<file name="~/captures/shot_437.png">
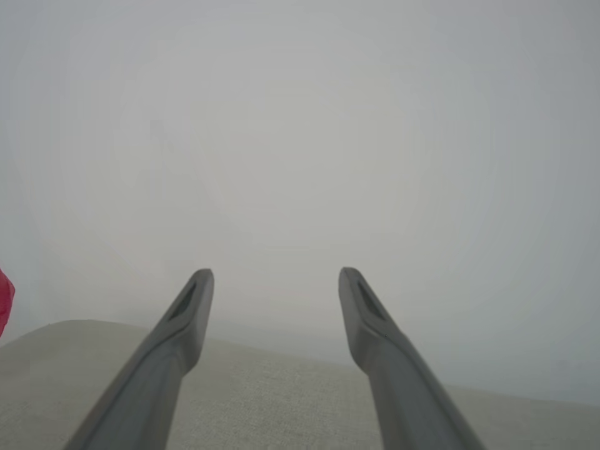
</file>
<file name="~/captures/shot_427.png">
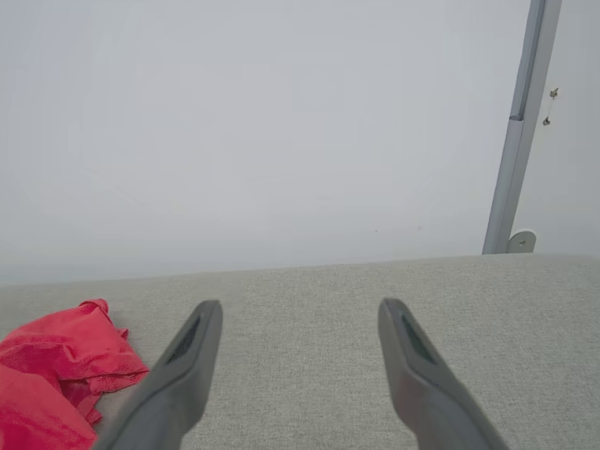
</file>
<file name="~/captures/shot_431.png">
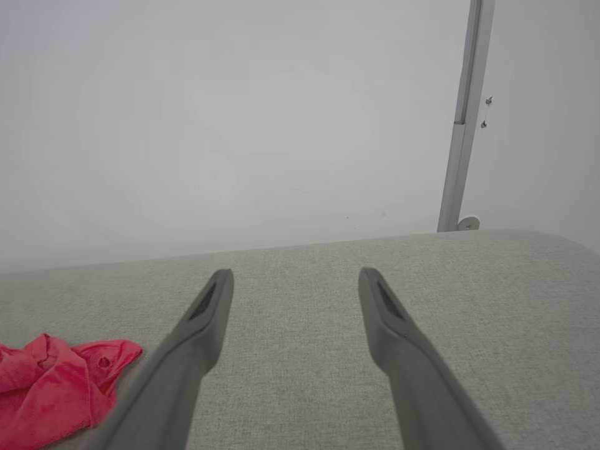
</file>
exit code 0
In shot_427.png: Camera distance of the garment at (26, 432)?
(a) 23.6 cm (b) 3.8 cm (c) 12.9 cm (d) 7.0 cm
a

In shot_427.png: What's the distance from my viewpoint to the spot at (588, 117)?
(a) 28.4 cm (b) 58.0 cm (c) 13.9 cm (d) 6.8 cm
b

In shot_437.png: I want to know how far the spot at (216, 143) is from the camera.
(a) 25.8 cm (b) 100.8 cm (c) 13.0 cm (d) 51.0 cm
d

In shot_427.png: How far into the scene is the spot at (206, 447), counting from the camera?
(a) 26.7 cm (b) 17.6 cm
a

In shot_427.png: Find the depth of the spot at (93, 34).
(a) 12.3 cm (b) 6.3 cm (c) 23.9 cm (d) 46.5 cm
d

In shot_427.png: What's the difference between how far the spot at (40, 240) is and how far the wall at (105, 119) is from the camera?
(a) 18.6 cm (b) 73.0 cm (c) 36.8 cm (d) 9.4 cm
d

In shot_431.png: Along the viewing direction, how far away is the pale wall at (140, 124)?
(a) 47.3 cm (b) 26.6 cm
a

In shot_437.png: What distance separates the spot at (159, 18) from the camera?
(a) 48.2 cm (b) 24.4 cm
a

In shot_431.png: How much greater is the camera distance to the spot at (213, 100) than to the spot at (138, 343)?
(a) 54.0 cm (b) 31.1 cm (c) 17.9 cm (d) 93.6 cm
c

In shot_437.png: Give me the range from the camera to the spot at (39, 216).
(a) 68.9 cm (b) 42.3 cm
a

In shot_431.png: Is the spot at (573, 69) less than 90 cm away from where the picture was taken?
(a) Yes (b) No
a

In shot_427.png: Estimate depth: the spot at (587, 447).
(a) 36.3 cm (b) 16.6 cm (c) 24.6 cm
c

